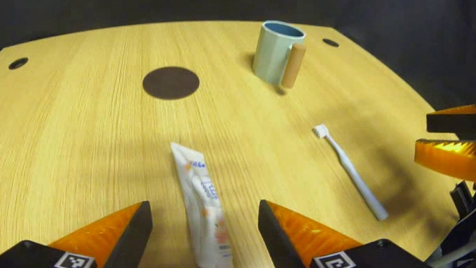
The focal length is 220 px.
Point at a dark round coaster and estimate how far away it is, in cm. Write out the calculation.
Location: (170, 82)
Endpoints: (142, 83), (199, 83)
Span in pixels = 199 - 142 = 57 px
Physical span ~ 9.0 cm
Distance from the camera = focal length * physical span / span in pixels = 220 * 9.0 / 57 = 34.7 cm
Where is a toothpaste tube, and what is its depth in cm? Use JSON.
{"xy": [211, 246], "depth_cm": 15.6}
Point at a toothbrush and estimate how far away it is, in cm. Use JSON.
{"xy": [321, 130], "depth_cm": 27.7}
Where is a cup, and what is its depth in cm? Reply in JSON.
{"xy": [280, 41], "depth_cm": 31.2}
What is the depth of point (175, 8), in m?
0.535
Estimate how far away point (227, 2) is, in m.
0.544
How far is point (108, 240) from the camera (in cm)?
9.1
